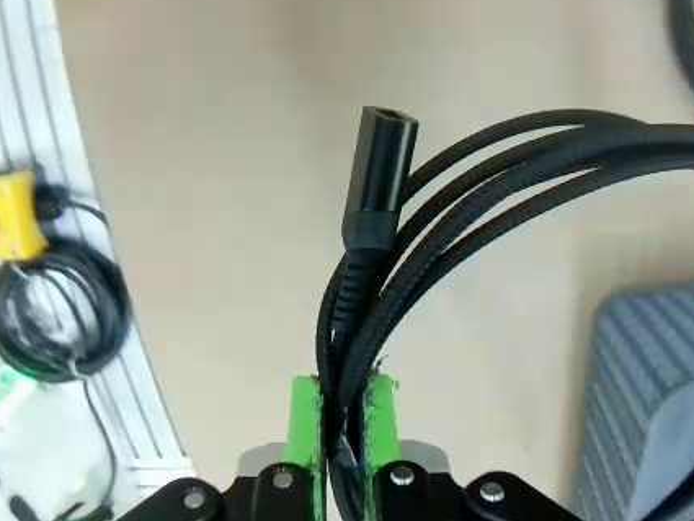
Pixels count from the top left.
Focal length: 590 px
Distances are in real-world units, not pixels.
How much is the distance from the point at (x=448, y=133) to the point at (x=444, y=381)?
16.9 cm
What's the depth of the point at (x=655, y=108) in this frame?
31.4 cm
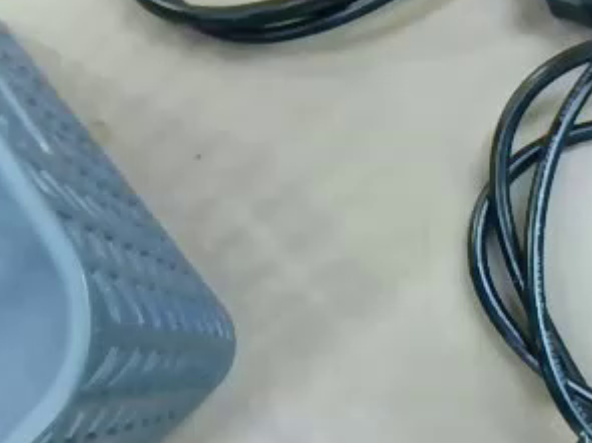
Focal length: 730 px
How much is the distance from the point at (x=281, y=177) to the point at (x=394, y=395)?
8.5 cm
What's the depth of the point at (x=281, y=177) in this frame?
25.6 cm
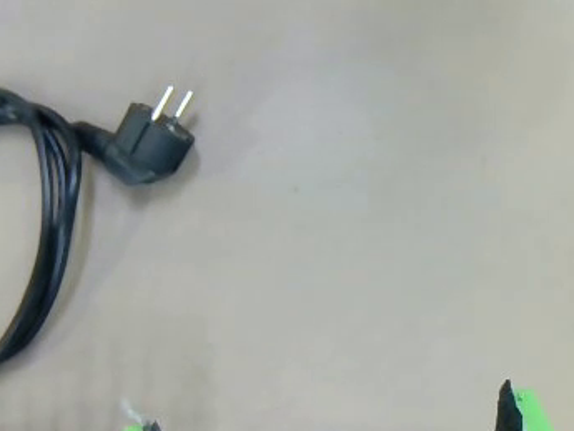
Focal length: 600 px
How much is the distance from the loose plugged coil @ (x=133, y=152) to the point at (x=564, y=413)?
25.9 cm
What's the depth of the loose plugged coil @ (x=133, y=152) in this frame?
29.1 cm
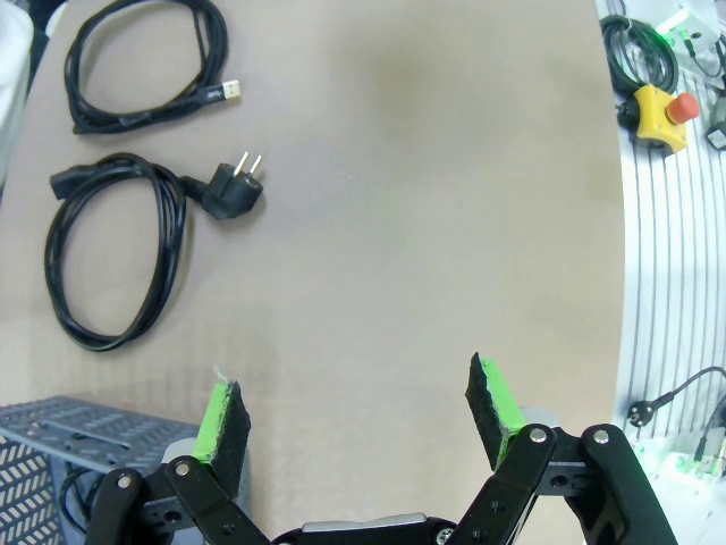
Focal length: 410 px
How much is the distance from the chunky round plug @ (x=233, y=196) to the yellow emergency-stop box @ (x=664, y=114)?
53.4 cm
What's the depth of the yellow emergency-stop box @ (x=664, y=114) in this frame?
40.2 cm
